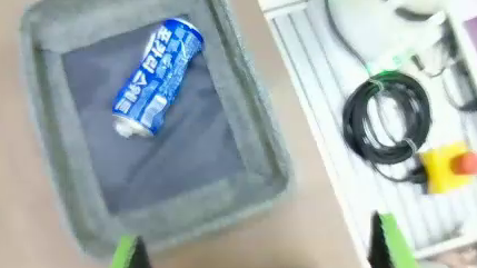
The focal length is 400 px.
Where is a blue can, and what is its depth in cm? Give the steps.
Location: (157, 76)
Endpoints: (125, 136), (186, 21)
Span in the image = sqrt((186 - 125)^2 + (136 - 21)^2) = 130 px
Physical span ≈ 14.0 cm
Depth = focal length * physical span / span in the image = 400 * 14.0 / 130 = 43.1 cm
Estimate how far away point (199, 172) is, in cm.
44.6
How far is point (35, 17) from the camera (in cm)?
39.1
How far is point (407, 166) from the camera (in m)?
0.630
